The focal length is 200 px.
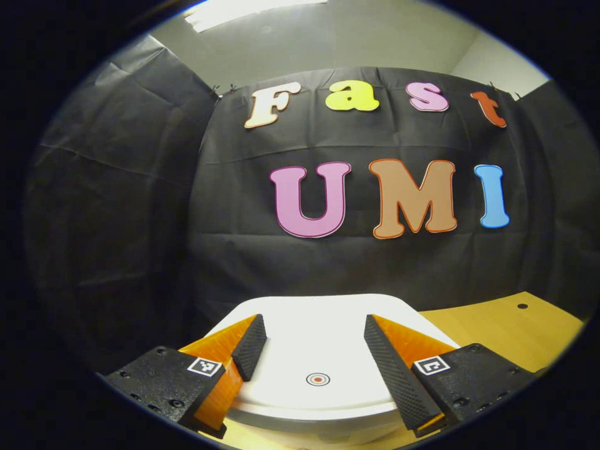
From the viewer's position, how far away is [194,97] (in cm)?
66.3

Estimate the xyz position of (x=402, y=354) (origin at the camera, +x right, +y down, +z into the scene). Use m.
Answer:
(0.055, 0.083, 0.076)

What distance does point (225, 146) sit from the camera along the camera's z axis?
78.4 centimetres

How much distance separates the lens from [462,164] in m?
0.50

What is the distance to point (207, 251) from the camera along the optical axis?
790 millimetres

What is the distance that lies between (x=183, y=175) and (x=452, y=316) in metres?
1.22

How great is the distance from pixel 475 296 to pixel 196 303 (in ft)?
4.05

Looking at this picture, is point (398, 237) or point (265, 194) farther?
point (265, 194)

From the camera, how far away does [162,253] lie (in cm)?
61.5

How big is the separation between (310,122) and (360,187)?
1.162 ft

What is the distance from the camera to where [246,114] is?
767 mm

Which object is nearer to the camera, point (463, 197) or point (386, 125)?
point (463, 197)

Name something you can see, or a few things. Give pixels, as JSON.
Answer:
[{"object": "wooden table", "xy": [504, 324]}]

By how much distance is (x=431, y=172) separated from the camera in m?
0.53

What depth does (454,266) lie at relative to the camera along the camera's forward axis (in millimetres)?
535

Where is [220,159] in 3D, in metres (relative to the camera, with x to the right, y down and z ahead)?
(-0.356, -0.331, 0.786)

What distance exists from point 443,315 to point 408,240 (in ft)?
1.14
